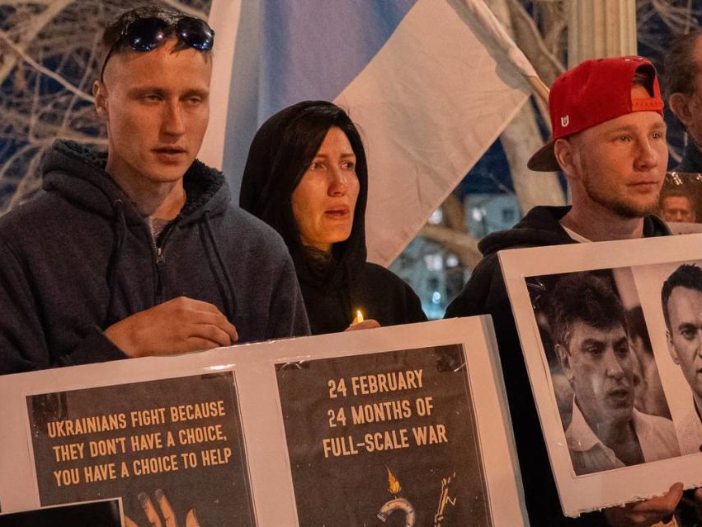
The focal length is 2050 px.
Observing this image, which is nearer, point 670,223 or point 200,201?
point 200,201

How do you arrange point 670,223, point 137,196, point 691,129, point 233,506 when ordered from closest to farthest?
point 233,506, point 137,196, point 670,223, point 691,129

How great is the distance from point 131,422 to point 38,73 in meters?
6.45

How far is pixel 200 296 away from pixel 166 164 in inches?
11.9

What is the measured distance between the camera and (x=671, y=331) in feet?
15.0

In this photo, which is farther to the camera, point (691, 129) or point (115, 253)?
point (691, 129)

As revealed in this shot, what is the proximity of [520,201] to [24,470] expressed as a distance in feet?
23.4

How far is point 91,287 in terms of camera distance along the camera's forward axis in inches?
170

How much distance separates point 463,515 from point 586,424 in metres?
0.36

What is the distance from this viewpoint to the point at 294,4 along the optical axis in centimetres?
710

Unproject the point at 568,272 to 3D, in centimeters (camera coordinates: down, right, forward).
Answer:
(2, 47, 446)

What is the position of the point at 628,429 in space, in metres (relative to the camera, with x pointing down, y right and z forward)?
(0.35, 0.59, 4.33)

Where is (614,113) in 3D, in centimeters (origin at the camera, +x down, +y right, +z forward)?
(-39, 69, 534)

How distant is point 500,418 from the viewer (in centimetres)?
423

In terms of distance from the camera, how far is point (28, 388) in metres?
3.84

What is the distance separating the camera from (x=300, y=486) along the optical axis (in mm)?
3941

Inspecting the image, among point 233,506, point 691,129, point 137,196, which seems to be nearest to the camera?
point 233,506

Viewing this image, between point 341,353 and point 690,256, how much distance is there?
3.39 ft

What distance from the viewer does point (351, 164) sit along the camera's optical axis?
20.6 feet

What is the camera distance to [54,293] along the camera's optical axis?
4.22 metres

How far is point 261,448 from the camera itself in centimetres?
394

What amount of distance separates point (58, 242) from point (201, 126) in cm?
44

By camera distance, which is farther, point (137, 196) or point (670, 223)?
point (670, 223)
